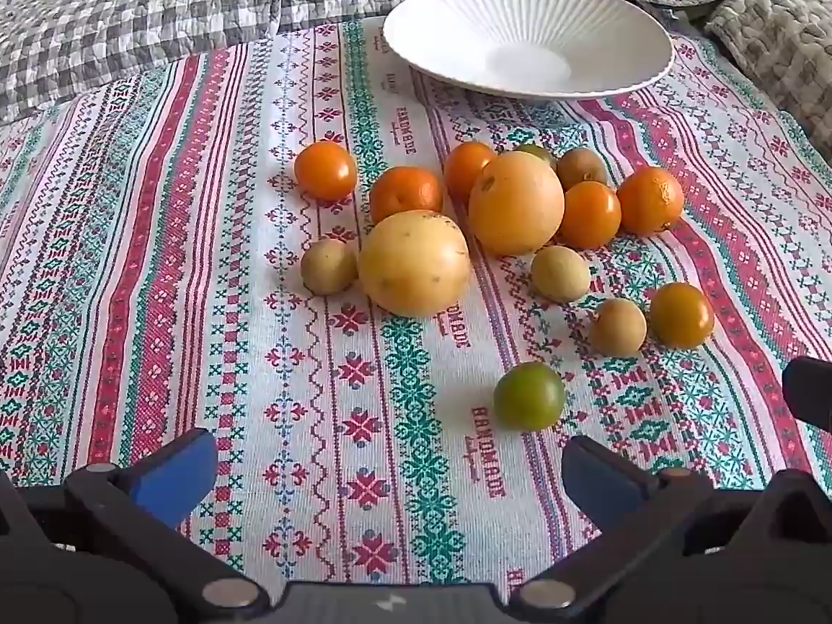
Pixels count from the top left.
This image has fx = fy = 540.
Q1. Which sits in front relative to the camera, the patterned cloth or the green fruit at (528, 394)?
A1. The green fruit

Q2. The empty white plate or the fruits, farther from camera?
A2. The empty white plate

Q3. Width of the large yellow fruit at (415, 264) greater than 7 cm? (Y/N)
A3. N

